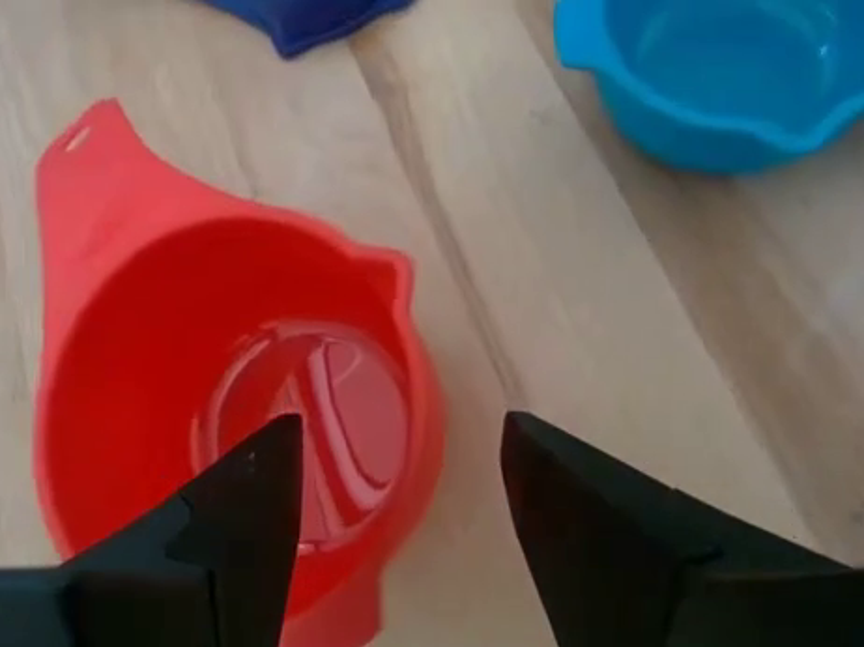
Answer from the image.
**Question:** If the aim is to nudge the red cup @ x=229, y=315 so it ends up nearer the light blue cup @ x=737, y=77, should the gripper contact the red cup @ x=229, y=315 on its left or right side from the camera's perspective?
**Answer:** left

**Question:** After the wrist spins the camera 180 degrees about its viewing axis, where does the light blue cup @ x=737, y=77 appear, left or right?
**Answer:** left

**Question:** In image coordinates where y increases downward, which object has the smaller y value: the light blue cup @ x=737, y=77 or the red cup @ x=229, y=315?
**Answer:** the light blue cup

